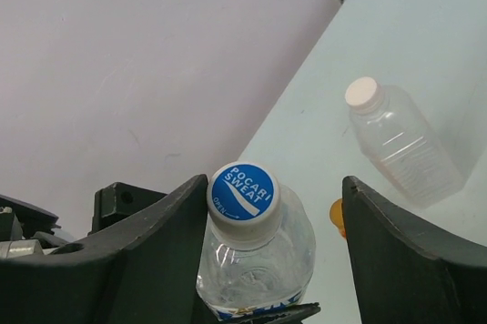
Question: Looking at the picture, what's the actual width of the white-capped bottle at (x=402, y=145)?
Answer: around 7.8 centimeters

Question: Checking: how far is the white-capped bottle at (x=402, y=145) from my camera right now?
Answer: around 40.6 centimeters

